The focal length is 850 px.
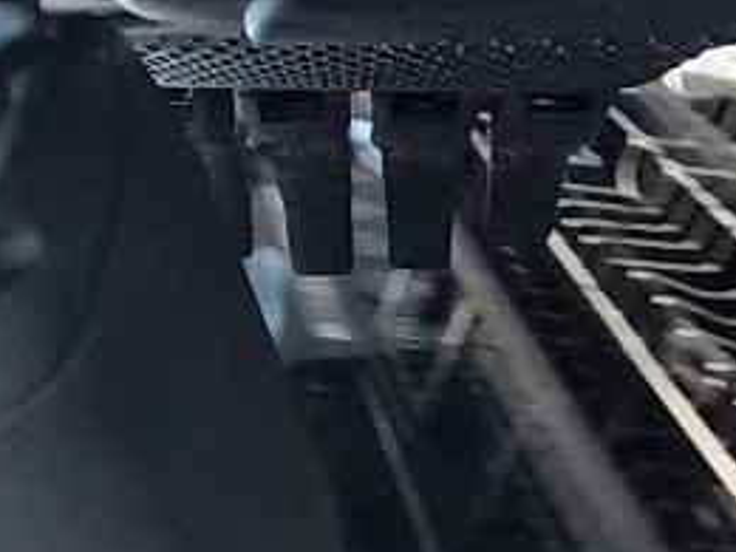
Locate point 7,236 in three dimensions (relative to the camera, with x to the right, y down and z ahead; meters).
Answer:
(-0.024, -0.003, 0.056)

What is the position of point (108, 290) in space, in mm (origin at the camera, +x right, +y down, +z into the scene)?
(-19, 1, 62)

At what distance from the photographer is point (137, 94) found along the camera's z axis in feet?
0.215

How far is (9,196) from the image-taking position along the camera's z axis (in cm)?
5.6

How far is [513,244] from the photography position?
0.503ft

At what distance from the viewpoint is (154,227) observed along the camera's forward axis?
6.6 centimetres

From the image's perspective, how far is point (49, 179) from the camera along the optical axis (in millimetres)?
58

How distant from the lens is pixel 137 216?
6.4 centimetres

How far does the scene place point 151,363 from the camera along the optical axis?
0.065 metres

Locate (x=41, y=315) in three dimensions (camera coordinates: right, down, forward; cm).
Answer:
(-2.2, 0.3, 5.8)

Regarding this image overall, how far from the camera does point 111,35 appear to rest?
0.211 feet

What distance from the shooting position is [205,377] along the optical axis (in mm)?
70
